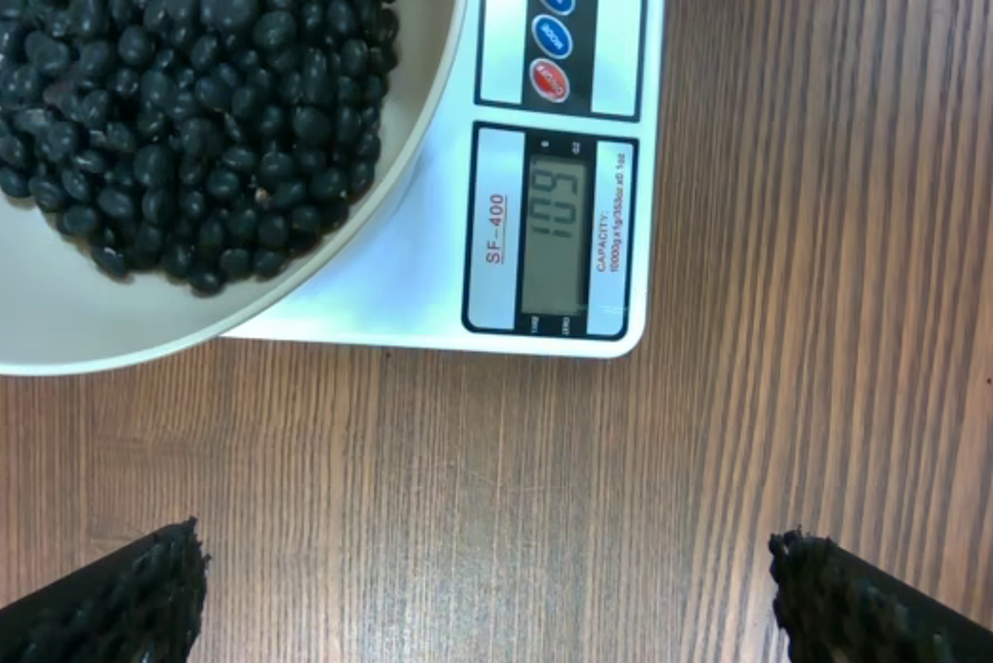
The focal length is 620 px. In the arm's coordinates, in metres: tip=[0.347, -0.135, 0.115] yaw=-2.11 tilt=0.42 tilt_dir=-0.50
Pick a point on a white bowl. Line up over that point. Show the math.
White bowl: at (12, 310)
Going straight down, the gripper lands at: (509, 426)
Error right in the image ≈ -0.118 m
Error up in the image ≈ 0.039 m
Image right, in the arm's axes = (cos(yaw), sin(yaw)) = (cos(-2.11), sin(-2.11)) = (-0.513, -0.858)
Image up, in the arm's axes = (-sin(yaw), cos(yaw)) = (0.858, -0.513)
Move = error right * image right + error up * image up = -0.118 * (-0.513, -0.858) + 0.039 * (0.858, -0.513) = (0.094, 0.081) m
Goal = tip + move = (0.347, -0.135) + (0.094, 0.081) = (0.441, -0.054) m
Distance to move = sqrt(0.094^2 + 0.081^2) = 0.124 m
Lined up to begin with (within 0.02 m)? 0.124 >= 0.02, so no
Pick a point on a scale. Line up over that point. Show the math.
Scale: at (500, 266)
Going straight down, the gripper lands at: (509, 426)
Error right in the image ≈ -0.004 m
Error up in the image ≈ 0.055 m
Image right, in the arm's axes = (cos(yaw), sin(yaw)) = (cos(-2.11), sin(-2.11)) = (-0.513, -0.858)
Image up, in the arm's axes = (-sin(yaw), cos(yaw)) = (0.858, -0.513)
Move = error right * image right + error up * image up = -0.004 * (-0.513, -0.858) + 0.055 * (0.858, -0.513) = (0.049, -0.025) m
Goal = tip + move = (0.347, -0.135) + (0.049, -0.025) = (0.396, -0.160) m
Distance to move = sqrt(0.049^2 + (-0.025)^2) = 0.055 m
Lined up to begin with (within 0.02 m)? 0.055 >= 0.02, so no
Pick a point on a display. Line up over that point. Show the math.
Display: at (551, 297)
Going straight down, the gripper lands at: (509, 426)
Error right in the image ≈ 0.014 m
Error up in the image ≈ 0.045 m
Image right, in the arm's axes = (cos(yaw), sin(yaw)) = (cos(-2.11), sin(-2.11)) = (-0.513, -0.858)
Image up, in the arm's axes = (-sin(yaw), cos(yaw)) = (0.858, -0.513)
Move = error right * image right + error up * image up = 0.014 * (-0.513, -0.858) + 0.045 * (0.858, -0.513) = (0.031, -0.035) m
Goal = tip + move = (0.347, -0.135) + (0.031, -0.035) = (0.378, -0.170) m
Distance to move = sqrt(0.031^2 + (-0.035)^2) = 0.047 m
Lined up to begin with (within 0.02 m)? 0.047 >= 0.02, so no
